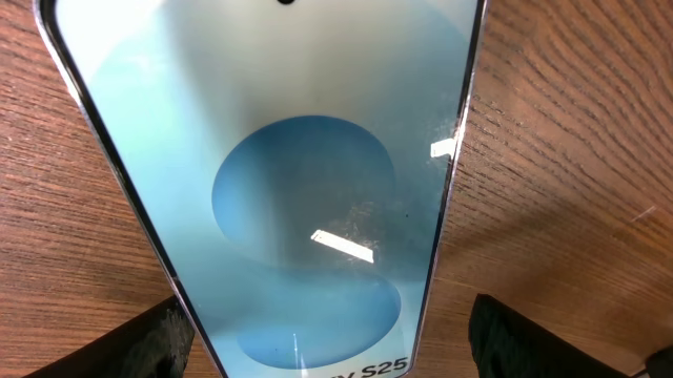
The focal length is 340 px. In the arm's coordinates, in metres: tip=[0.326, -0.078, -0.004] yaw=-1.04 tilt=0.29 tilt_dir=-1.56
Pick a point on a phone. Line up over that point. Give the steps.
Phone: at (274, 108)
Where the gripper would land: (328, 293)
Error right in the picture ≈ -0.010 m
Error up in the picture ≈ 0.057 m
Picture right, in the arm's axes = (cos(yaw), sin(yaw)) = (cos(-1.04), sin(-1.04)) = (0.506, -0.862)
Picture up, in the arm's axes = (-sin(yaw), cos(yaw)) = (0.862, 0.506)
Move = error right × picture right + error up × picture up = -0.010 × (0.506, -0.862) + 0.057 × (0.862, 0.506) = (0.044, 0.037) m
New position = tip + move = (0.326, -0.078) + (0.044, 0.037) = (0.370, -0.041) m
Distance to move = √(0.044² + 0.037²) = 0.057 m
Already lined up (within 0.02 m)? 0.057 ≥ 0.02, so no
